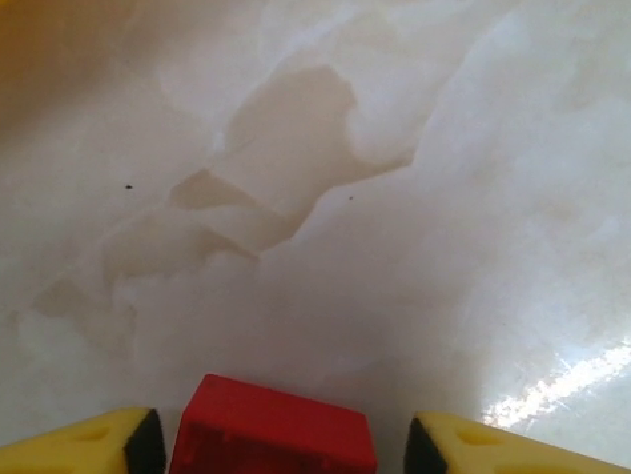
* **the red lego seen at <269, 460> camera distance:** 84 millimetres
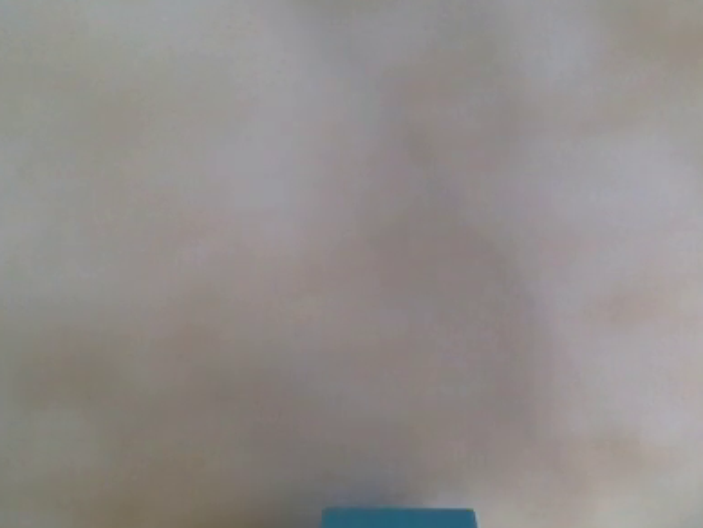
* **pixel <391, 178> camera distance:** 95 millimetres
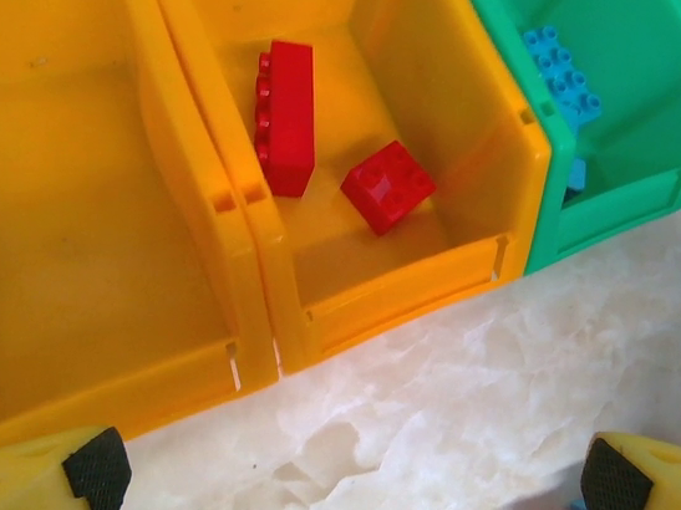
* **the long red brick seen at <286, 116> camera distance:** 216 millimetres
